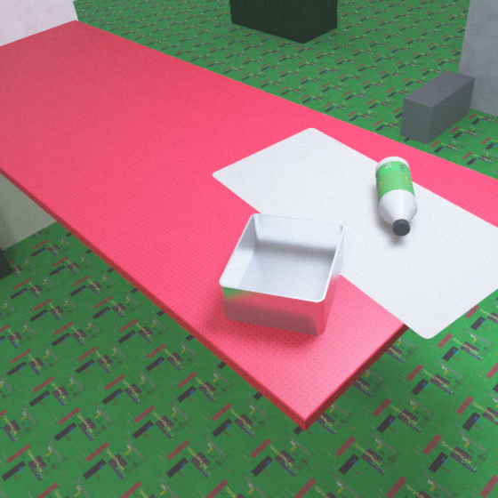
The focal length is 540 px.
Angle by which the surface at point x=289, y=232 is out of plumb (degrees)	0
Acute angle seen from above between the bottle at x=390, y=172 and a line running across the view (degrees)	84
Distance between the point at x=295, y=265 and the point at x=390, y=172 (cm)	26.8
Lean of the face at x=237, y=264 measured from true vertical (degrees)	0
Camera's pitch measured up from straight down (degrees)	49
